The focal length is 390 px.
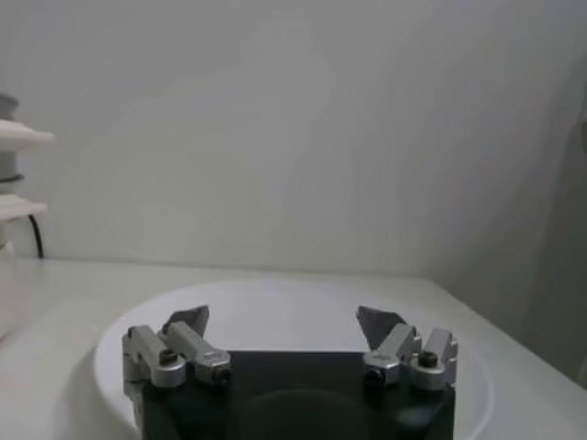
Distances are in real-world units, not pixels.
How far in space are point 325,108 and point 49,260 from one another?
0.50 m

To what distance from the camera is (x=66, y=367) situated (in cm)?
31.5

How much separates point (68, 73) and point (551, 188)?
0.78 meters

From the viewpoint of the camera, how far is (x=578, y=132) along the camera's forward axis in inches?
25.61

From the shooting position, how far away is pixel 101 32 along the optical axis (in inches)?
21.69

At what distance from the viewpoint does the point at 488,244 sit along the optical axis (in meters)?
0.68

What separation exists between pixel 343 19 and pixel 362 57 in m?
0.06

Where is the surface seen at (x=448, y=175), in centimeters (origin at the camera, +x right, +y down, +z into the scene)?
(24.8, -7.2, 64.5)

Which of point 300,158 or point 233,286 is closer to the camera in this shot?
point 233,286

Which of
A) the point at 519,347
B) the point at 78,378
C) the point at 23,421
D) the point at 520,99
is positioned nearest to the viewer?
the point at 23,421

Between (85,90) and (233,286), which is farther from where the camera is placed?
(85,90)

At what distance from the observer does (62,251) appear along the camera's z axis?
0.60 meters

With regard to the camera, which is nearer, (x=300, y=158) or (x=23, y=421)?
(x=23, y=421)

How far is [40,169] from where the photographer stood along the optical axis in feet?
1.89

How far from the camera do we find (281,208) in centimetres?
62.7

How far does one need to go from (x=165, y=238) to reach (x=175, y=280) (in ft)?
0.30

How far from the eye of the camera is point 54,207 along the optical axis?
1.936ft

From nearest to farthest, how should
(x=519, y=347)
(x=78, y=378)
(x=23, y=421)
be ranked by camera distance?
(x=23, y=421) → (x=78, y=378) → (x=519, y=347)

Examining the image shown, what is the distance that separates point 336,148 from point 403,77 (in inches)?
5.73

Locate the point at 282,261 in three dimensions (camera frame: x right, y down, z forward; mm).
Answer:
(-19, 68, 645)

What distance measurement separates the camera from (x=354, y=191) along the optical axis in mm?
634

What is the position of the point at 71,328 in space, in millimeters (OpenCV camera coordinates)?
(-227, 110, 381)

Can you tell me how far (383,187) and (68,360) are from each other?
49.2cm
